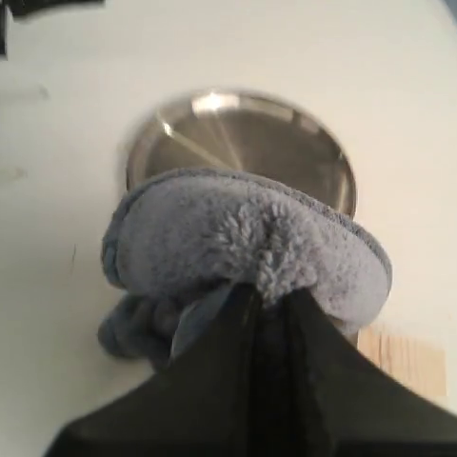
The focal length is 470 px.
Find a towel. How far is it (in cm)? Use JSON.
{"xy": [247, 238], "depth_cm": 13.1}
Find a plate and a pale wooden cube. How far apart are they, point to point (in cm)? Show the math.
Plate: pixel (247, 138), depth: about 57.8 cm
Pale wooden cube: pixel (404, 360), depth: about 40.2 cm
Gap in the image plane: about 25.8 cm
Depth gap = 57.8 - 40.2 = 17.6 cm
Distance = sqrt(gap in the image plane^2 + depth gap^2) = sqrt(25.8^2 + 17.6^2) = 31.2 cm
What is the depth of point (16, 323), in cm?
43.1
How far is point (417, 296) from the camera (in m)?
0.522
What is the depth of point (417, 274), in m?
0.535
